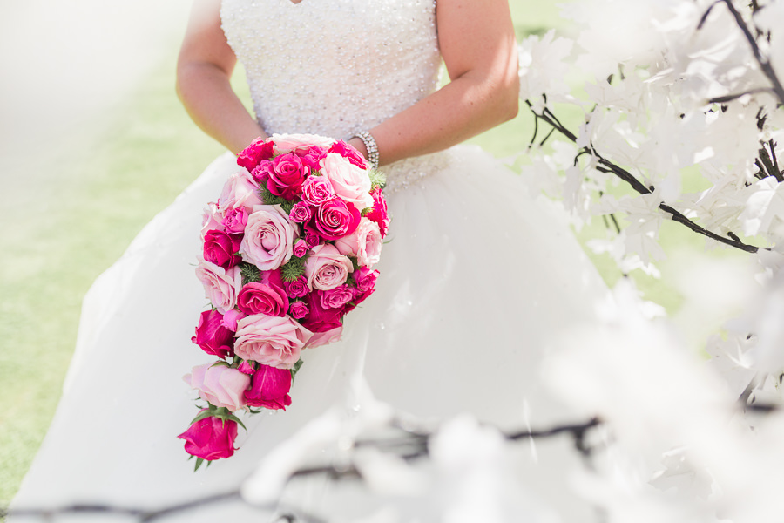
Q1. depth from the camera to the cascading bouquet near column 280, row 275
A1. Roughly 100.5 cm

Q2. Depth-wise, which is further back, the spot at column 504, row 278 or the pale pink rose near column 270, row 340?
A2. The spot at column 504, row 278

